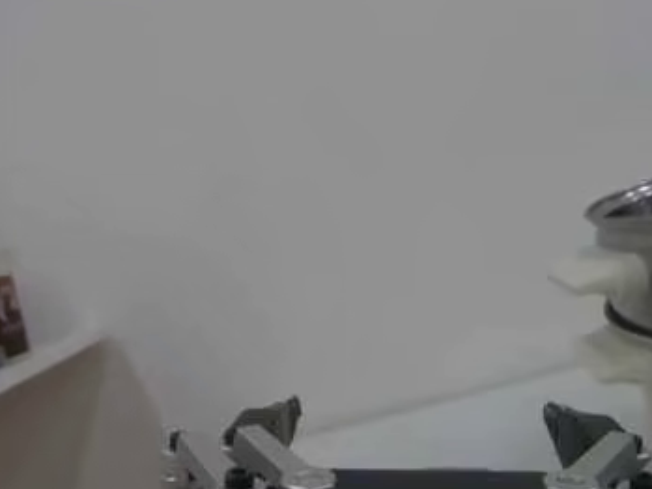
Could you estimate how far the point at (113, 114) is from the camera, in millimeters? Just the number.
766
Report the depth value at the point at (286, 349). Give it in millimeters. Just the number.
777
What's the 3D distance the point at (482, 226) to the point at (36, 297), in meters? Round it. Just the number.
0.56
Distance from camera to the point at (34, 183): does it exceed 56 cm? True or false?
true
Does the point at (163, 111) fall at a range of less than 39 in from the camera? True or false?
true
